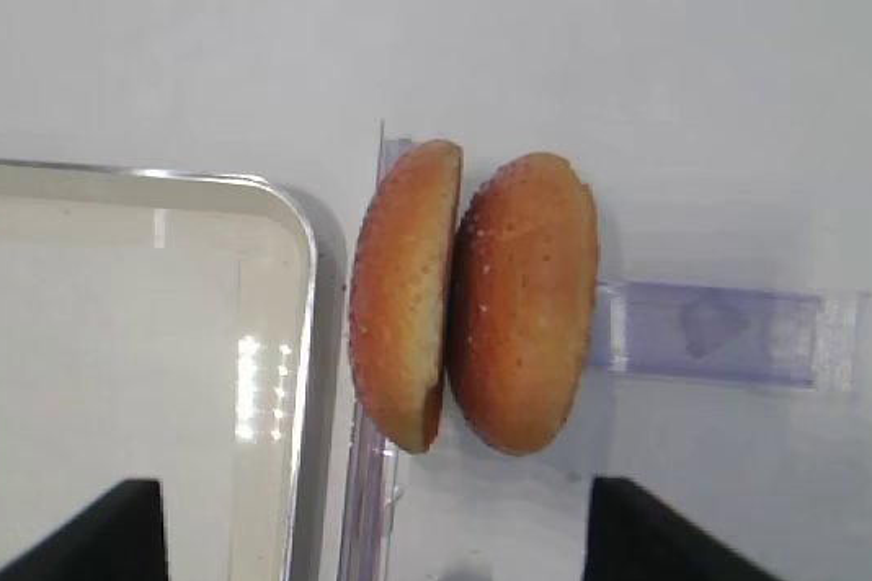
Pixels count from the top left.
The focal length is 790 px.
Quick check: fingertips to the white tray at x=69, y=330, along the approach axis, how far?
0.197 metres
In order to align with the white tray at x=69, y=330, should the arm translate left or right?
left
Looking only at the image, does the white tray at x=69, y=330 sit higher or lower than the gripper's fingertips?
higher
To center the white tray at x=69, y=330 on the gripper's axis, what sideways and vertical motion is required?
left 0.121 metres, down 0.036 metres
